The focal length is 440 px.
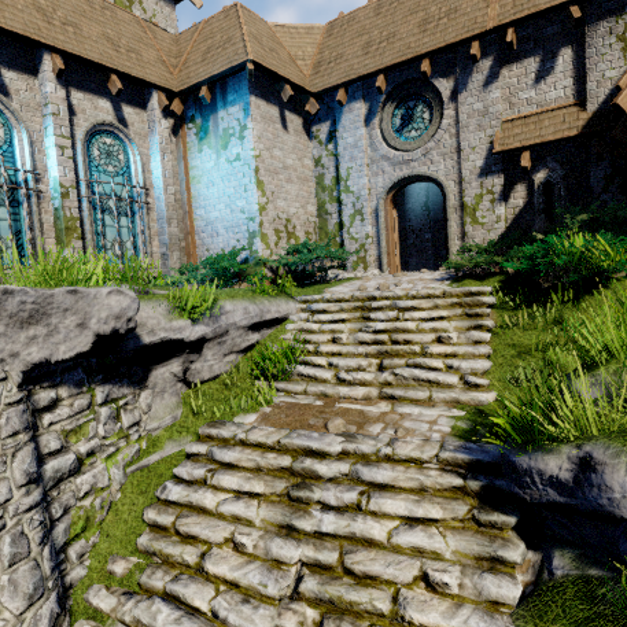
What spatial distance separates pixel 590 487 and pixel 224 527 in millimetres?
4225

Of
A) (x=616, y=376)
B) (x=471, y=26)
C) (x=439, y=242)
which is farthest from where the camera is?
(x=439, y=242)

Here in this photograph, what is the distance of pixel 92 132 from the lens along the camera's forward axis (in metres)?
11.5

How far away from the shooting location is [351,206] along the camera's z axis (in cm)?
1395

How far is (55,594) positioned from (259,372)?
15.8 feet

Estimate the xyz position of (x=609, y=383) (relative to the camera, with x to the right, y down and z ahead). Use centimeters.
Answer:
(302, 71, 451)

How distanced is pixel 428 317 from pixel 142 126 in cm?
1001

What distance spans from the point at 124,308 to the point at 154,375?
2.19m

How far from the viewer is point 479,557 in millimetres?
4706

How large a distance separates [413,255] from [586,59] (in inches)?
368

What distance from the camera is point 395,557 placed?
4.91m

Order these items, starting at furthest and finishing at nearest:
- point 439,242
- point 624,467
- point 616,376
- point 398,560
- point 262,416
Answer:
point 439,242, point 262,416, point 398,560, point 616,376, point 624,467

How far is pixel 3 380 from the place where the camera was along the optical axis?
5.15m

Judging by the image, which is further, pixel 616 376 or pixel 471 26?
pixel 471 26

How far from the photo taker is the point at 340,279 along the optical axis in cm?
1364

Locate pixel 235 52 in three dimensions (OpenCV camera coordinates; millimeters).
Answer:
(-2195, -7295, 12171)

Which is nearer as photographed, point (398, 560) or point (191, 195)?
point (398, 560)

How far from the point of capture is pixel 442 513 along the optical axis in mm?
5075

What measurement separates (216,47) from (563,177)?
10519 mm

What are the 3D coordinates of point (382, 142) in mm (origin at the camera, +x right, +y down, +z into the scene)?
(2064, -5194, 13232)

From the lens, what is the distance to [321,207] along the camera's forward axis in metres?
14.8

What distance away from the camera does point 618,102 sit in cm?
717
